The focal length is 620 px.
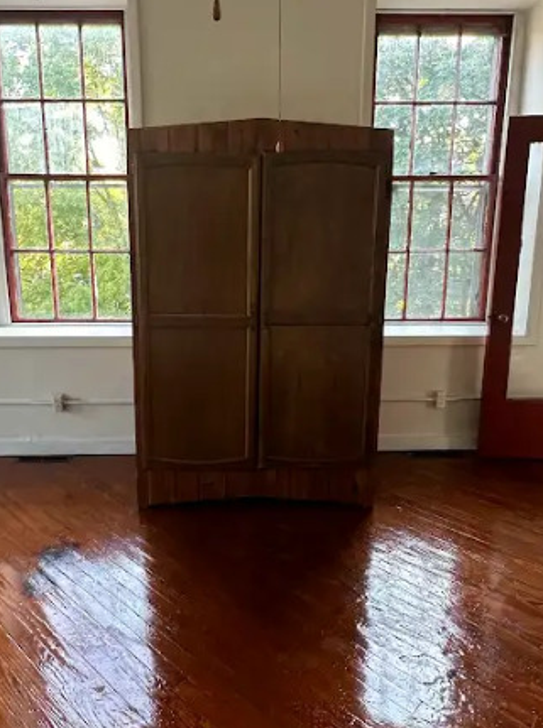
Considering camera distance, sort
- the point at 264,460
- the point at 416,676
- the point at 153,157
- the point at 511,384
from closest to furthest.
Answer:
the point at 416,676, the point at 153,157, the point at 264,460, the point at 511,384

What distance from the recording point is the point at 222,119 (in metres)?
3.25

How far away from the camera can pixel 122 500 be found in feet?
10.4

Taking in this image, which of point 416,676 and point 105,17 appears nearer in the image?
point 416,676

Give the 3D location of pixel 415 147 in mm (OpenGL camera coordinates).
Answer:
(859, 1317, -3701)

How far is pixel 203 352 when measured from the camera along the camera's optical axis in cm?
286

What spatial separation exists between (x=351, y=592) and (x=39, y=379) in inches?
84.2

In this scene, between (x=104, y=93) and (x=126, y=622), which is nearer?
(x=126, y=622)

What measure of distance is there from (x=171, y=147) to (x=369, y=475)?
1.81 metres

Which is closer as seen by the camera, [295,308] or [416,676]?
[416,676]

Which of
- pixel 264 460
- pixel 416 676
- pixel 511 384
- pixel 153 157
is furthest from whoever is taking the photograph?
pixel 511 384

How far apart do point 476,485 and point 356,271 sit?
1423 mm

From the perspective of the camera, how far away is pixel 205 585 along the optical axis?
2.53 meters

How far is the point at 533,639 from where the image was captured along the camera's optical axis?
2.31 m

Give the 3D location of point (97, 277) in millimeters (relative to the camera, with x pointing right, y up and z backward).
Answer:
(-1099, 550, -3789)

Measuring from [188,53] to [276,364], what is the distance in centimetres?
171

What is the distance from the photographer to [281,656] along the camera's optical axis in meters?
2.18

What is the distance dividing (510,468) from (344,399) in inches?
50.4

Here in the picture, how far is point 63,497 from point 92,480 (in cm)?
22

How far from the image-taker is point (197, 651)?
2186mm

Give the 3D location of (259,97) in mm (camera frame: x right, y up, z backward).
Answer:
(-69, 1435, -3211)

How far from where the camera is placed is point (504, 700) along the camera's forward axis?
6.74 ft

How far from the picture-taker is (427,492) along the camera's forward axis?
3.35 m
